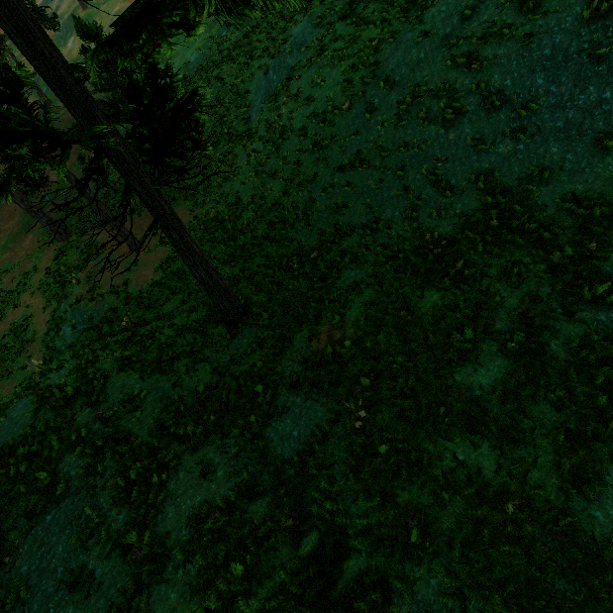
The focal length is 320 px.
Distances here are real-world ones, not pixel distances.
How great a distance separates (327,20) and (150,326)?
1980 cm

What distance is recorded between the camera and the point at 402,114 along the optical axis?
1197cm

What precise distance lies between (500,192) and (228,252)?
1198 cm

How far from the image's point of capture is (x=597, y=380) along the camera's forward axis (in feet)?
20.4

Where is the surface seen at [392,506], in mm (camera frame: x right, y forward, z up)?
(1630, 5998, -3775)

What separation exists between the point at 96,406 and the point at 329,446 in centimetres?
721

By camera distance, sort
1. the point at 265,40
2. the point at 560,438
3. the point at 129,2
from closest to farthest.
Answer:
the point at 560,438 → the point at 265,40 → the point at 129,2

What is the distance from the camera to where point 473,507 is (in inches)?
219

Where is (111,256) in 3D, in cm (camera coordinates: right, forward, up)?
(-1328, 2172, 338)

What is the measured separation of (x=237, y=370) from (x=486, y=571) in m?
8.12

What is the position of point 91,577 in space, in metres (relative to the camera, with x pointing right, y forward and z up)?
(-4.22, 6.33, -5.33)

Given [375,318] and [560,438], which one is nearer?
[560,438]

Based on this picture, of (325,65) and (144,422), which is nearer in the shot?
(144,422)

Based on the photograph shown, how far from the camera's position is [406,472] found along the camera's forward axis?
6.23 meters

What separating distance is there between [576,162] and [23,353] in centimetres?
3071

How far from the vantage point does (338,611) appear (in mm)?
5455

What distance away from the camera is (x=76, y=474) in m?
7.95

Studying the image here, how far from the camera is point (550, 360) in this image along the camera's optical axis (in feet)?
22.1

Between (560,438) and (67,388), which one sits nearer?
(560,438)

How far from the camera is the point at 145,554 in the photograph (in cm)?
636

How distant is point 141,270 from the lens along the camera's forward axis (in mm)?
19302

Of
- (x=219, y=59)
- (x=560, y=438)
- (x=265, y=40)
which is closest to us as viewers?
(x=560, y=438)

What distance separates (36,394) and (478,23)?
19567mm
